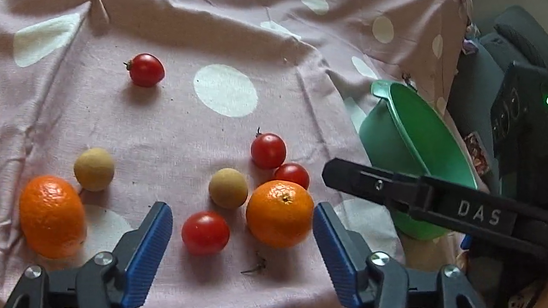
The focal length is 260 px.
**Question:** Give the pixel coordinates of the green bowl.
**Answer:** (387, 134)

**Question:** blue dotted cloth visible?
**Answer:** No.

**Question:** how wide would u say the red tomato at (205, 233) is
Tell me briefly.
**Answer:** Close to 29 mm.

